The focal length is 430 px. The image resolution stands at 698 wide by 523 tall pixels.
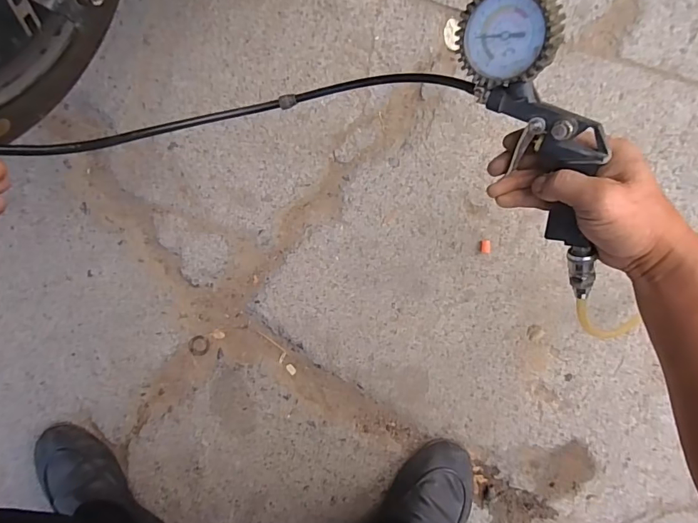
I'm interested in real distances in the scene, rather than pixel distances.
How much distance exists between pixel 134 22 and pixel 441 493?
71.7 cm

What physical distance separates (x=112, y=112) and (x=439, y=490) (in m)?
0.647

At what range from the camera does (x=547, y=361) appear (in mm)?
559

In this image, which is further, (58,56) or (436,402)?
(436,402)

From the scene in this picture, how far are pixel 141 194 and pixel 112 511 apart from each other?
16.06 inches

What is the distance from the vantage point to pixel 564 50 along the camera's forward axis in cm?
52.4

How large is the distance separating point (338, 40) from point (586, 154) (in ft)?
1.123

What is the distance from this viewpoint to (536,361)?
1.837ft

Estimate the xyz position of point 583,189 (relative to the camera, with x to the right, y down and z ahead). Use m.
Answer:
(0.173, -0.053, 0.318)

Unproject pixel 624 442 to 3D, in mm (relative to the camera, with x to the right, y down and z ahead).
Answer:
(361, 238, 565)

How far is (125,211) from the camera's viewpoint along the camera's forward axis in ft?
1.846

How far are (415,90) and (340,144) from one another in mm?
115

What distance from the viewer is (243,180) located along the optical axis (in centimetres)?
55.5

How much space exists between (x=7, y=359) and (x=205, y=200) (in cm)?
35.4

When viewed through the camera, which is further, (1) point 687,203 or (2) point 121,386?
(2) point 121,386

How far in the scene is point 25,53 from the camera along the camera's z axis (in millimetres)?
353

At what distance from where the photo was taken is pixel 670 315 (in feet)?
1.035

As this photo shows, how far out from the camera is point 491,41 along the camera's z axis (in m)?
0.326

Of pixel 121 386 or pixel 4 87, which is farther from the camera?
pixel 121 386

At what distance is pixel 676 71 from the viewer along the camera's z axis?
0.518 meters

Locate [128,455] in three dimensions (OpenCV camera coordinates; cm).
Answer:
(-31.0, 27.2, 59.6)
